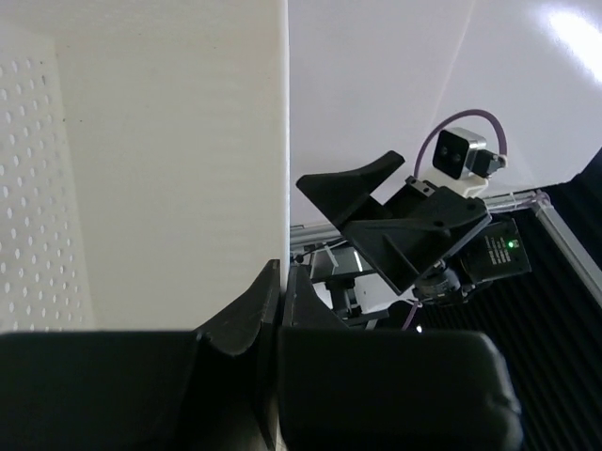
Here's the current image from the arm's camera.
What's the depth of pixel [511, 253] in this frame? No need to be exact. 15 inches
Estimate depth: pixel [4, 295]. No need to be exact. 7 inches
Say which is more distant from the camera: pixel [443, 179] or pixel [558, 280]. pixel [558, 280]
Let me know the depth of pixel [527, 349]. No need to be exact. 95 inches
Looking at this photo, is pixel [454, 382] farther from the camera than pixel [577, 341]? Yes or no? no
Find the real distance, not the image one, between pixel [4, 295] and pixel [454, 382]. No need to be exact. 9 inches
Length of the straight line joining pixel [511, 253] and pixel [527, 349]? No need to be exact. 99 inches
